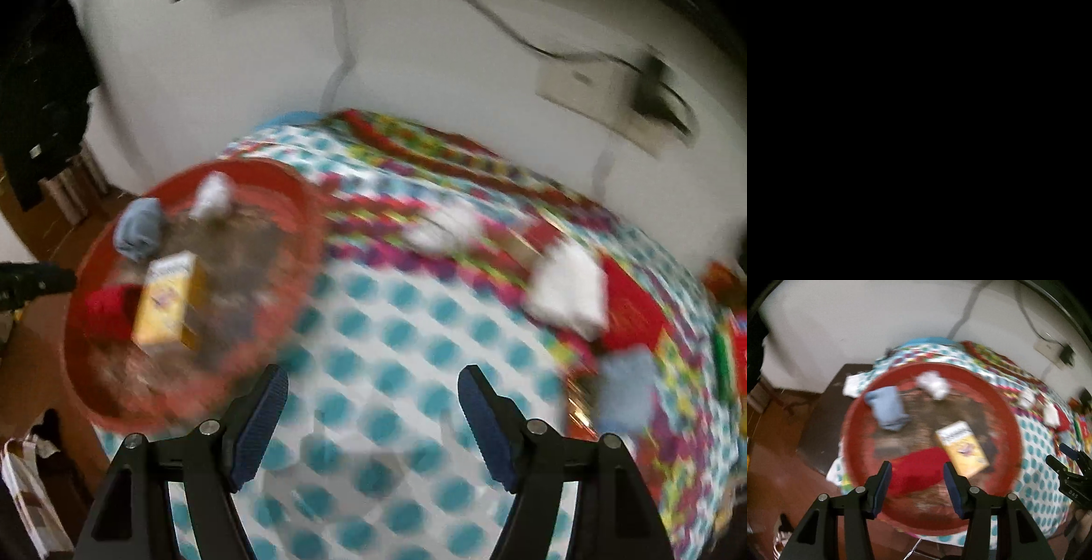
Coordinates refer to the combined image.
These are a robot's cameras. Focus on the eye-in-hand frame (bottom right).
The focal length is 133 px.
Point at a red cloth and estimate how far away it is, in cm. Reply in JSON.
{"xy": [919, 471], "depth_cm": 16.2}
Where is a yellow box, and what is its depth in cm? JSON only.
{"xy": [962, 446], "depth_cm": 19.5}
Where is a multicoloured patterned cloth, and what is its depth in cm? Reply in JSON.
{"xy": [1001, 366], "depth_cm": 33.7}
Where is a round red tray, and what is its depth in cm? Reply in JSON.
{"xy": [1017, 431], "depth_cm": 20.2}
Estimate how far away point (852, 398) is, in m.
0.447
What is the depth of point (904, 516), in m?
0.169
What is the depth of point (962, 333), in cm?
31.7
